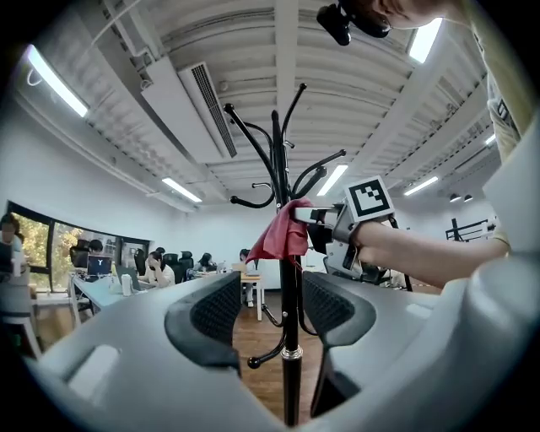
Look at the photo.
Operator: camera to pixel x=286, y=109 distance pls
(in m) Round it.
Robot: Looks like 1.22 m.
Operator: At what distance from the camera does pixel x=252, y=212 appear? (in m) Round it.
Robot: Estimated at 3.57 m.
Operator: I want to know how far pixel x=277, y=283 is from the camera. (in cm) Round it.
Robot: It's roughly 302 cm from the lens.
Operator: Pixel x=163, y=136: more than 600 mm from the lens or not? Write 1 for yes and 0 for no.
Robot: 1
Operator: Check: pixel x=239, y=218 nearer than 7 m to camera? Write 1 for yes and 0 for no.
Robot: 1
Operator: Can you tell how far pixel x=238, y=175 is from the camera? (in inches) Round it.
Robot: Maybe 120 in.
